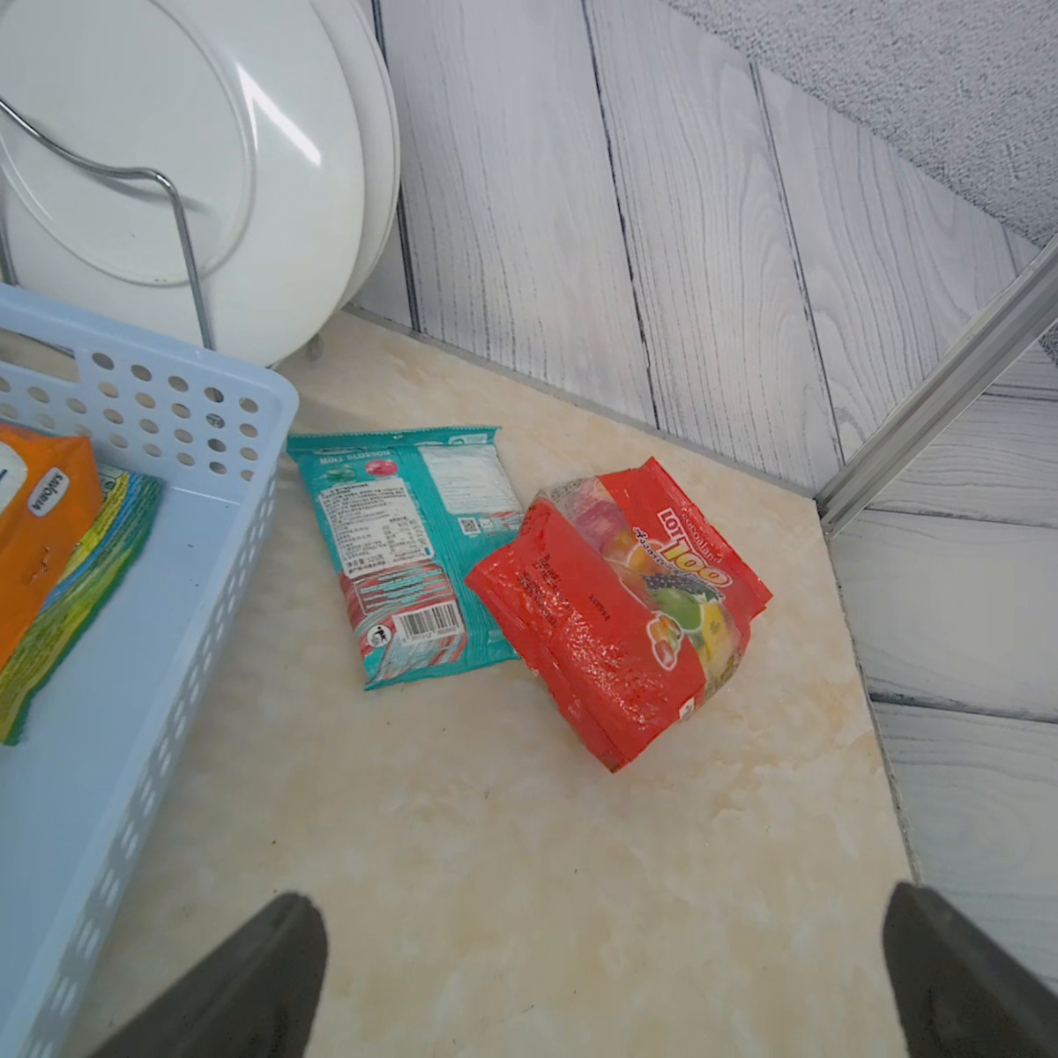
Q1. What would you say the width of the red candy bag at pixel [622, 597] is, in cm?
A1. Looks like 14.4 centimeters.

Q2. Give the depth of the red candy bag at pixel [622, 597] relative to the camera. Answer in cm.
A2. The camera is 32.5 centimeters from the red candy bag at pixel [622, 597].

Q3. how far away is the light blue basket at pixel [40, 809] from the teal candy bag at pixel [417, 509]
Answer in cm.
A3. ~20.2 centimeters

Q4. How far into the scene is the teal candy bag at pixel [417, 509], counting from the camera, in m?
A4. It's 0.355 meters away.

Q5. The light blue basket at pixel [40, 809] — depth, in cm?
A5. 22.4 centimeters from the camera.

